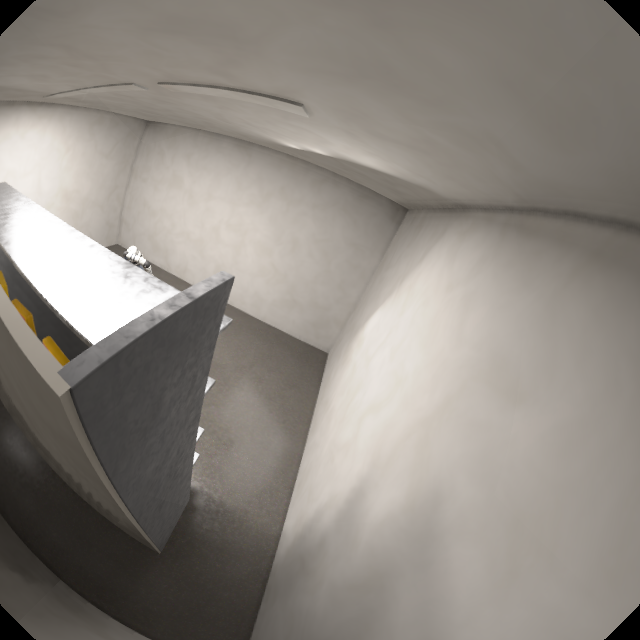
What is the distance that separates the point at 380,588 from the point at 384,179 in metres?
2.90

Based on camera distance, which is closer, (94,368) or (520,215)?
(94,368)

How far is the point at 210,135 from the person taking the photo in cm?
350.9

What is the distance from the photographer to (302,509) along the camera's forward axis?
174.2 centimetres

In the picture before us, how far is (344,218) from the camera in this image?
3.86 meters

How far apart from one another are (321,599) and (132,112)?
5.92 m

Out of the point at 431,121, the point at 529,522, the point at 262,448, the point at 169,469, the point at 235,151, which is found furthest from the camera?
the point at 235,151

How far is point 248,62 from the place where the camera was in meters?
0.61

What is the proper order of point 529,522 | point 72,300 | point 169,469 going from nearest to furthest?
1. point 529,522
2. point 72,300
3. point 169,469

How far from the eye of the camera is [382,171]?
1.89 m

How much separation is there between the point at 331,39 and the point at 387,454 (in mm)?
1591

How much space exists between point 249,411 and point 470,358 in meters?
2.73

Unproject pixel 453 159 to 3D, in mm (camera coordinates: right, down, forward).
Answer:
(565, -679, 842)

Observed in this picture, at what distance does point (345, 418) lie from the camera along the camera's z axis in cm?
203.5

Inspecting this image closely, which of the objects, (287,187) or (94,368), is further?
(287,187)

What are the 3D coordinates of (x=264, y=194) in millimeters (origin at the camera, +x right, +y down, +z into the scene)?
(-922, -2085, 3875)

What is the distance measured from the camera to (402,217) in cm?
370.5

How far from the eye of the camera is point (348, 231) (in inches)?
155.06

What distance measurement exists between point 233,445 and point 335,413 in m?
1.18

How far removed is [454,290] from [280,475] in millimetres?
2441

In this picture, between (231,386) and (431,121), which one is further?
(231,386)

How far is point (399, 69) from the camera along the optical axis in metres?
0.41

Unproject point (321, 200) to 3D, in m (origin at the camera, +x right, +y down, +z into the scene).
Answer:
(0.024, -1.896, 3.797)
